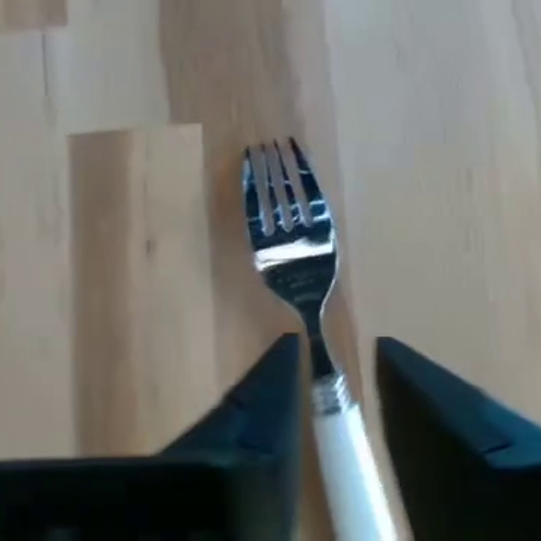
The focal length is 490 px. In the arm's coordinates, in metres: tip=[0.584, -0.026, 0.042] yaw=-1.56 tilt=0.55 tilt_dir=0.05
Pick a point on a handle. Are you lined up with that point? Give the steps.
Handle: pixel (337, 442)
Spot straight below the gripper: (342, 356)
Offset right in the image ≈ -0.002 m
Offset up in the image ≈ -0.022 m
Image right, in the arm's axes = (cos(yaw), sin(yaw)) = (cos(-1.56), sin(-1.56)) = (0.011, -1.000)
Image up, in the arm's axes = (-sin(yaw), cos(yaw)) = (1.000, 0.011)
Move = offset right × image right + offset up × image up = -0.002 × (0.011, -1.000) + (-0.022) × (1.000, 0.011) = (-0.022, 0.002) m
Target = tip + move = (0.584, -0.026) + (-0.022, 0.002) = (0.562, -0.024) m
Distance to move = √((-0.022)² + 0.002²) = 0.022 m
Lined up (within 0.02 m)? 0.022 ≥ 0.02, so no
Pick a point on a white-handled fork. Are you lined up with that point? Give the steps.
White-handled fork: pixel (293, 239)
Spot straight below the gripper: (342, 356)
Offset right in the image ≈ -0.014 m
Offset up in the image ≈ 0.032 m
Image right, in the arm's axes = (cos(yaw), sin(yaw)) = (cos(-1.56), sin(-1.56)) = (0.011, -1.000)
Image up, in the arm's axes = (-sin(yaw), cos(yaw)) = (1.000, 0.011)
Move = offset right × image right + offset up × image up = -0.014 × (0.011, -1.000) + 0.032 × (1.000, 0.011) = (0.032, 0.014) m
Target = tip + move = (0.584, -0.026) + (0.032, 0.014) = (0.616, -0.012) m
Distance to move = √(0.032² + 0.014²) = 0.035 m
Lined up (within 0.02 m)? 0.035 ≥ 0.02, so no
